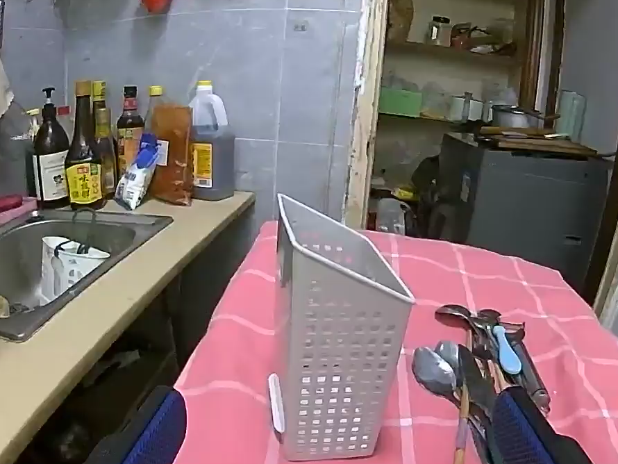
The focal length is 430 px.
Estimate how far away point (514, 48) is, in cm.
183.0
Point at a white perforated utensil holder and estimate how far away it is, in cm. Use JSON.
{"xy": [341, 304], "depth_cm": 23.8}
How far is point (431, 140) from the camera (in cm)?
204.1
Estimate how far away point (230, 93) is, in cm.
84.5
